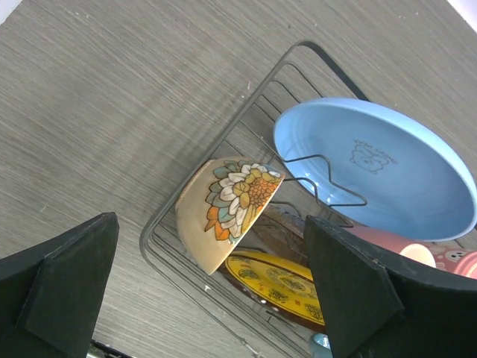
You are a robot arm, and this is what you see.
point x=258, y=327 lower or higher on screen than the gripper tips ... lower
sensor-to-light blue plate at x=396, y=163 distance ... 30.2 cm
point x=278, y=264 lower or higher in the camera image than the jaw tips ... lower
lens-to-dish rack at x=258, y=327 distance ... 38.3 cm
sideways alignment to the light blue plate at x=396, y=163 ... 17.4 cm right
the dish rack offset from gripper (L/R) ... 5.4 cm right
